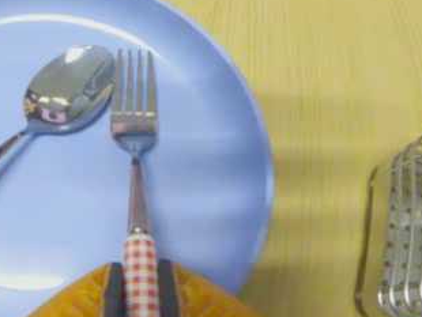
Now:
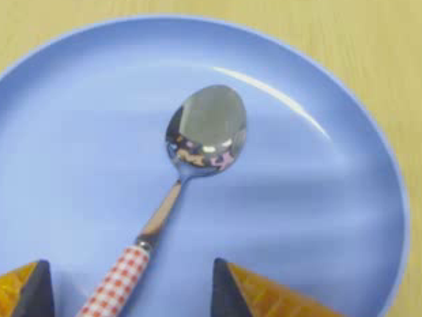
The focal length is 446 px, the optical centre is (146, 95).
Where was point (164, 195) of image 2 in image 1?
[3, 145]
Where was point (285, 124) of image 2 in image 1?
[158, 89]
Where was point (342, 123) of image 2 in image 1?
[218, 92]
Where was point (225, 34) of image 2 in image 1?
out of view
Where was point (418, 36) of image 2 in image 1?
[346, 11]
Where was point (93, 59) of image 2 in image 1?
out of view
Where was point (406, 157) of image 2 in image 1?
[302, 136]
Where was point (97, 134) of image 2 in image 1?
out of view
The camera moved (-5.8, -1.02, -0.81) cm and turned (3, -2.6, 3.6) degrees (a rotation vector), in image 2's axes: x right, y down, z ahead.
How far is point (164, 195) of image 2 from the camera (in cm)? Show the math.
Same point in image 1: (3, 145)
Lens distortion: too large to triangulate
Depth ≈ 20.5 cm
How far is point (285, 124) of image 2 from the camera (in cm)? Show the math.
Same point in image 1: (158, 89)
Lens distortion: too large to triangulate
Depth ≈ 22.9 cm
